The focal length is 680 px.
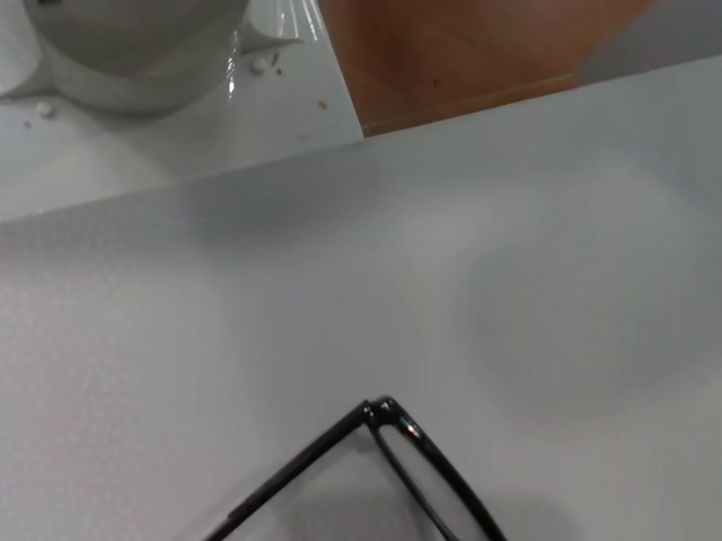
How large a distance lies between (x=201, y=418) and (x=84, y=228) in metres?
0.07

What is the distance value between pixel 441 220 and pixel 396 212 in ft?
0.06

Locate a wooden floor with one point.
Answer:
(474, 46)

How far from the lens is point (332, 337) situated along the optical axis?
0.778 feet

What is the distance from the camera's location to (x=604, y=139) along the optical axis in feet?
0.92

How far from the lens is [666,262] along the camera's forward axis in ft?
0.91

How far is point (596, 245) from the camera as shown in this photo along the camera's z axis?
271 mm

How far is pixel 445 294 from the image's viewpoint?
0.25 meters

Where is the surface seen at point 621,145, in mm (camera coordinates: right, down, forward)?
(104, -52, 283)

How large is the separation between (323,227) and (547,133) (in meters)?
0.10

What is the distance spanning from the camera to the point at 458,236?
0.842 feet

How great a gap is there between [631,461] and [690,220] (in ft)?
0.34

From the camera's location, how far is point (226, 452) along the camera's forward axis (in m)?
0.22

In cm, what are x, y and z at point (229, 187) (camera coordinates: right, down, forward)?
(-4.9, -3.0, 23.9)

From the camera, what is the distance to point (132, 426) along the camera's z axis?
21.6 cm
